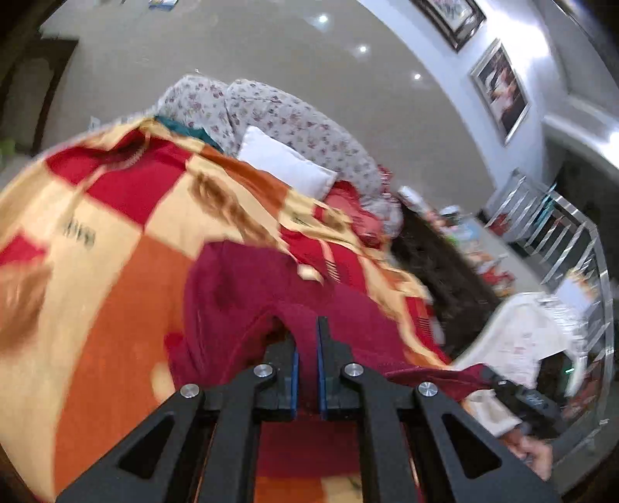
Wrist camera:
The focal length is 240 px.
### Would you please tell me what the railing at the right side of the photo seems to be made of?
It seems to be made of shiny metal.

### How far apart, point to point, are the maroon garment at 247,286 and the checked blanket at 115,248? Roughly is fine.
0.17 m

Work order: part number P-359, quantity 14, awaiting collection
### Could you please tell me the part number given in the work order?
P-359

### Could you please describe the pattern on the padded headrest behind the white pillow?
Small floral print

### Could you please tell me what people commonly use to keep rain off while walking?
An umbrella

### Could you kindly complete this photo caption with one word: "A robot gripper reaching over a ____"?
Bed

